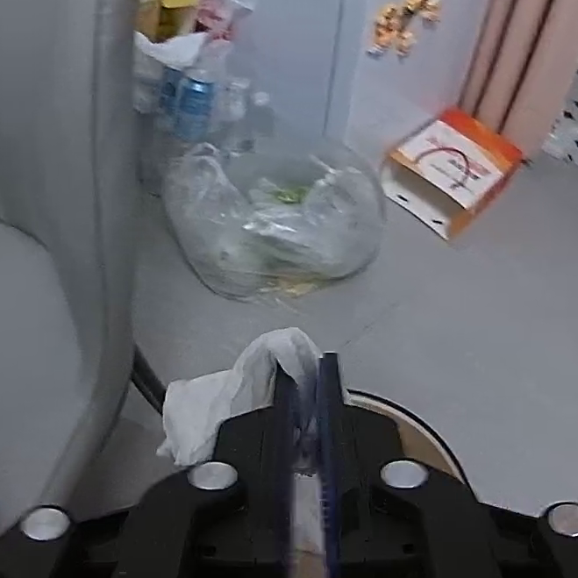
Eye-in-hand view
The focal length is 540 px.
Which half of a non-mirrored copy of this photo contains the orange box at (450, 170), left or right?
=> Right.
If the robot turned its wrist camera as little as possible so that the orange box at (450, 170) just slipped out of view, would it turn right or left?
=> Left.
